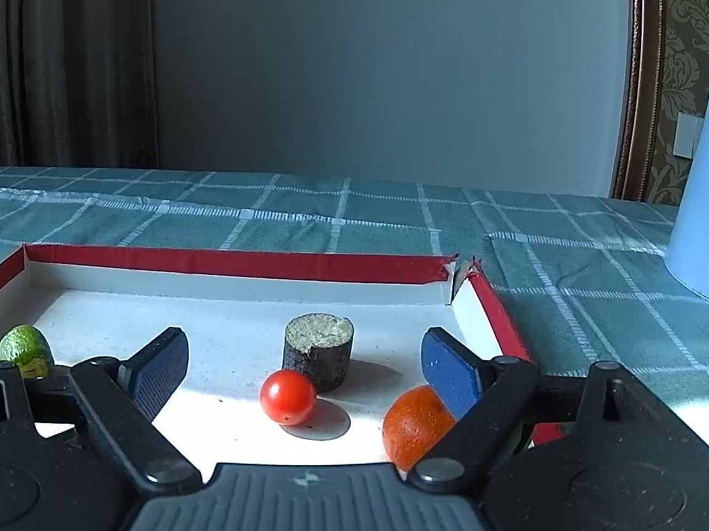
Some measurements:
> If you walked around to the far side and faced the camera, would the red cherry tomato at (287, 397) be on your left or right relative to the orange at (416, 425)?
right
> Tap the red cherry tomato at (287, 397) on its side farthest from the orange at (416, 425). Does it scoot right or left as the camera sees it?
right
